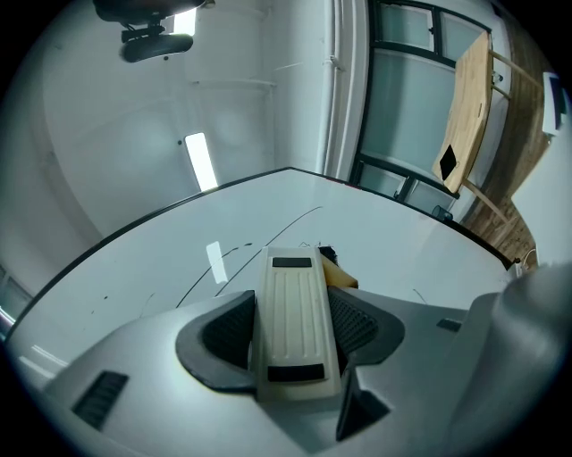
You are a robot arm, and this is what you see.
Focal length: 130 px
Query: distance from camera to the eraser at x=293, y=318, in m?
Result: About 0.071 m.
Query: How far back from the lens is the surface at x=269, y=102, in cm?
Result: About 182.0 cm.
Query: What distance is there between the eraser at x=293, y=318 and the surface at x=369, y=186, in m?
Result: About 2.675 m.
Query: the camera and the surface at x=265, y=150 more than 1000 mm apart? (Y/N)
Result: Y.
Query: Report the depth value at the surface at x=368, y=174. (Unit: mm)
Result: About 2032 mm.
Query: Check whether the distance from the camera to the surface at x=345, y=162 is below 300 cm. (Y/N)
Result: Y.
